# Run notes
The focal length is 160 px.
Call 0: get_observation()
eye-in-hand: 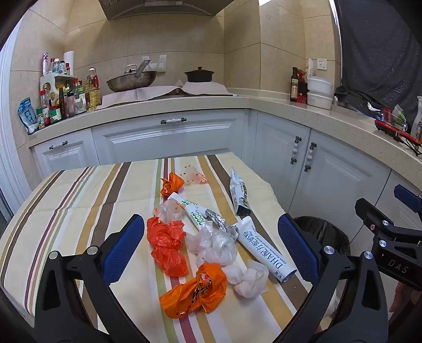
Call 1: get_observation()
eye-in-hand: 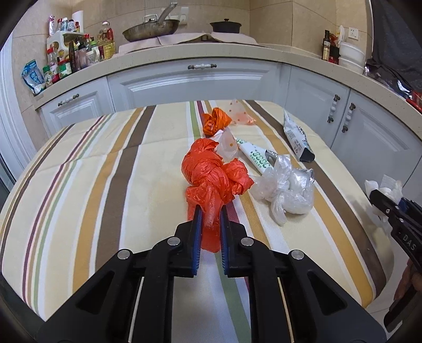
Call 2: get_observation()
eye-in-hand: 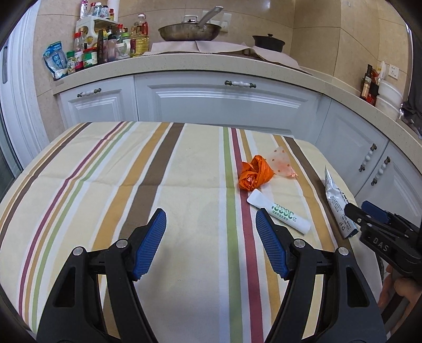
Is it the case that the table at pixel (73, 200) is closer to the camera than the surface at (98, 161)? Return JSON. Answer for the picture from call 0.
{"answer": true}

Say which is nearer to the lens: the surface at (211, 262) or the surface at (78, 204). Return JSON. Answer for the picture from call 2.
{"answer": "surface at (211, 262)"}

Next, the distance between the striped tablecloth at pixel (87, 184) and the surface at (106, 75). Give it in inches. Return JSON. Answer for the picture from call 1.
{"answer_in": 20.4}

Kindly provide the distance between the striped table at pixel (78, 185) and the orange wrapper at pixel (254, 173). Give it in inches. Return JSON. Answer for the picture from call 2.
{"answer_in": 11.2}

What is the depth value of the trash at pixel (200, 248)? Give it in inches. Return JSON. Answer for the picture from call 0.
{"answer_in": 8.2}

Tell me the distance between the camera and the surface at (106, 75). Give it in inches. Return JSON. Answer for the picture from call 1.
{"answer_in": 17.9}

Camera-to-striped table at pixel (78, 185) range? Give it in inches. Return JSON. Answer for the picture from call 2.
{"answer_in": 8.2}

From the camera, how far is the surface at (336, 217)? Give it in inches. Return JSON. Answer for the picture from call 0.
{"answer_in": 17.4}

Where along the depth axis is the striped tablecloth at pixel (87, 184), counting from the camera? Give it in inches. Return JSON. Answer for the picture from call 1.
{"answer_in": 7.6}

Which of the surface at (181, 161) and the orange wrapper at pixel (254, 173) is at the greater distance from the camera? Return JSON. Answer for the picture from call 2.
{"answer": "surface at (181, 161)"}

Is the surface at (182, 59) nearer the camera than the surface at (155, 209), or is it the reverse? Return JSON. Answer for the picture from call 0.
{"answer": "surface at (155, 209)"}

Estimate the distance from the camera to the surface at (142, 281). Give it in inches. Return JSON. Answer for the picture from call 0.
{"answer_in": 6.8}

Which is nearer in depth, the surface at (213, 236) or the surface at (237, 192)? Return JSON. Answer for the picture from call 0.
{"answer": "surface at (213, 236)"}

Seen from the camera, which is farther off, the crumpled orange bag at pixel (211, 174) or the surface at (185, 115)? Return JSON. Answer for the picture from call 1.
{"answer": "surface at (185, 115)"}

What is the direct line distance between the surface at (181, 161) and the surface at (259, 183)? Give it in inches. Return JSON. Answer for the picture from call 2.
{"answer_in": 5.3}

